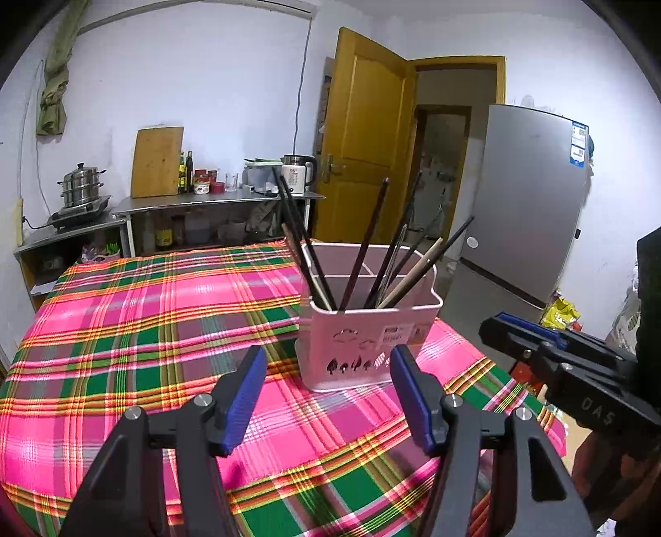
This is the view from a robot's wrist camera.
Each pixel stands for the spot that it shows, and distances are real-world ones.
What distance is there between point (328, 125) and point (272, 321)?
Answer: 142.6cm
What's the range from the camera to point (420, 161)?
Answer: 307.8cm
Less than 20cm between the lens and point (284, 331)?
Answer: nope
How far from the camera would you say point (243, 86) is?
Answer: 122.5cm
